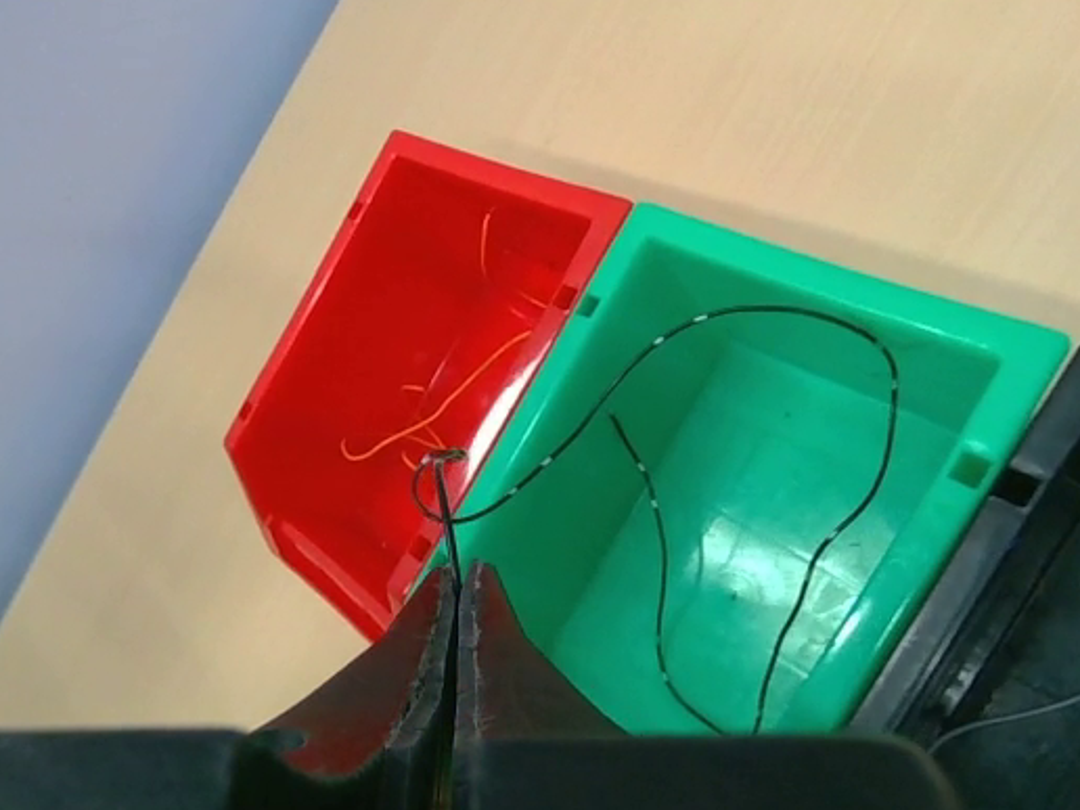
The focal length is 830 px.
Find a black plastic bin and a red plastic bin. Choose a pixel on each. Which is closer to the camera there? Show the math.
Black plastic bin: at (1041, 612), depth: about 22.3 cm
Red plastic bin: at (455, 271), depth: about 34.8 cm
Depths: 22.3 < 34.8
Closer: black plastic bin
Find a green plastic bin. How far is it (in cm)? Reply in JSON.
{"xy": [756, 413], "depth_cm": 28.3}
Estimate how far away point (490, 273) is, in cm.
34.1
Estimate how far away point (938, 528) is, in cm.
17.6
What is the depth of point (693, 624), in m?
0.278
